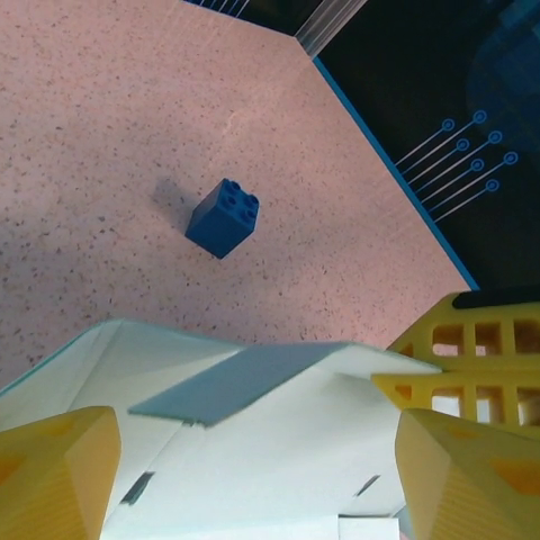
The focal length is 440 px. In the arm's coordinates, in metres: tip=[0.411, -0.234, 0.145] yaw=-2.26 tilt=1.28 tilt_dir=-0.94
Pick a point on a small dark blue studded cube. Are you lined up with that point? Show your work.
Small dark blue studded cube: at (224, 217)
Spot straight below the gripper: (49, 526)
Offset right in the picture ≈ 0.046 m
Offset up in the picture ≈ 0.178 m
Picture right, in the arm's axes = (cos(yaw), sin(yaw)) = (cos(-2.26), sin(-2.26)) = (-0.636, -0.772)
Picture up, in the arm's axes = (-sin(yaw), cos(yaw)) = (0.772, -0.636)
Move = offset right · picture right + offset up · picture up = 0.046 · (-0.636, -0.772) + 0.178 · (0.772, -0.636) = (0.108, -0.149) m
Goal = tip + move = (0.411, -0.234) + (0.108, -0.149) = (0.519, -0.383) m
Length of the move = √(0.108² + (-0.149)²) = 0.184 m
Lined up (within 0.02 m)? 0.184 ≥ 0.02, so no
